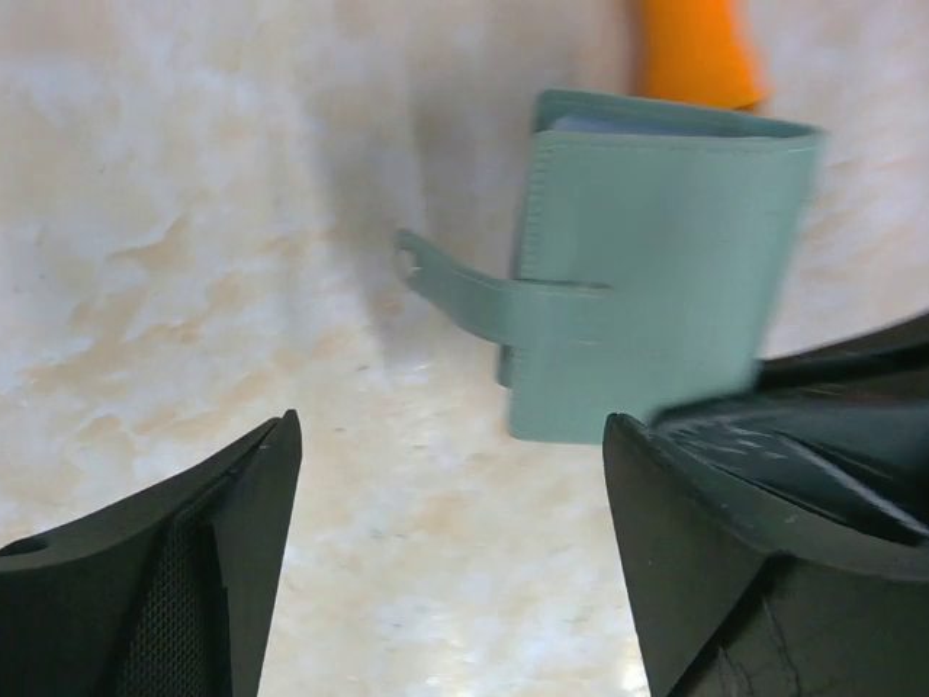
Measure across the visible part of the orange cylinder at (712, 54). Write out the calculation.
Real span ≈ 4.5 cm
Opposite edges: (637, 54), (754, 54)
Apparent span = 754 − 637 = 117 px
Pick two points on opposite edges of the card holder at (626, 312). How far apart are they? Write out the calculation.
Real span ≈ 10.7 cm
Opposite edges: (573, 442), (622, 98)
Apparent span = √((622 − 573)² + (442 − 98)²) = 347 px
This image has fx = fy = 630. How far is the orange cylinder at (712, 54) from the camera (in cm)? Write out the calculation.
Depth = focal length × real span ÷ apparent span = 630 × 4.5 ÷ 117 = 24.2 cm
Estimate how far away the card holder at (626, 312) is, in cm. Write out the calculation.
Depth = focal length × real span ÷ apparent span = 630 × 10.7 ÷ 347 = 19.4 cm
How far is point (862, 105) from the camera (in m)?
0.34
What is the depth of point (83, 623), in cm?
6.1
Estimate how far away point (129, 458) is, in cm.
21.6
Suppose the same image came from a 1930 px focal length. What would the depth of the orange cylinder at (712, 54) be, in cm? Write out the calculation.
Depth = focal length × real span ÷ apparent span = 1930 × 4.5 ÷ 117 = 74.2 cm
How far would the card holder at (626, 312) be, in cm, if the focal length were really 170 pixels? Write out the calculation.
Depth = focal length × real span ÷ apparent span = 170 × 10.7 ÷ 347 = 5.2 cm
